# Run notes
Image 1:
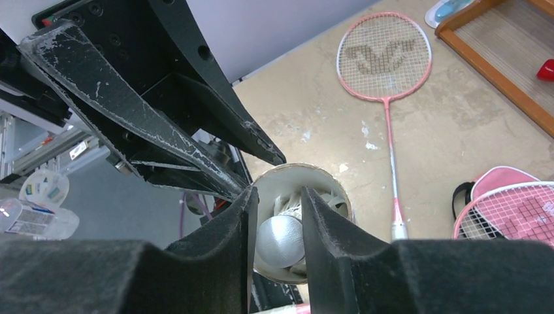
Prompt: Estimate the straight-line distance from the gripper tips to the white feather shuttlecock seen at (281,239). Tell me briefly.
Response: 0.025 meters from the fingertips.

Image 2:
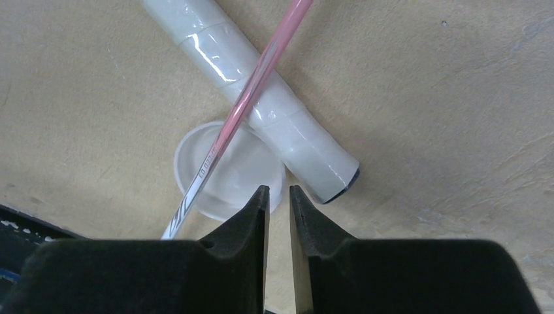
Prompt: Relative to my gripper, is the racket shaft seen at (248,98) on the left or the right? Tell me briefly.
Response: Left, no doubt.

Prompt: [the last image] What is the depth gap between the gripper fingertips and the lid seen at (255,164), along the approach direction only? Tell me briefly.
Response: 0.023 meters more.

